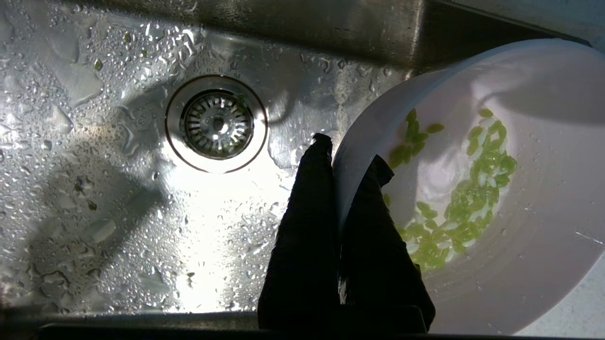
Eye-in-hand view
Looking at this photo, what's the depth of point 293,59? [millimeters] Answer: About 359mm.
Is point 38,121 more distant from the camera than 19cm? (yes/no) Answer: Yes.
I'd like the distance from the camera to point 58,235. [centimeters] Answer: About 37cm.
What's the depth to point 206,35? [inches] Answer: About 13in.
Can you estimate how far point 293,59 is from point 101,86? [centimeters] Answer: About 21cm.
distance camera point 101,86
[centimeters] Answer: About 33cm.
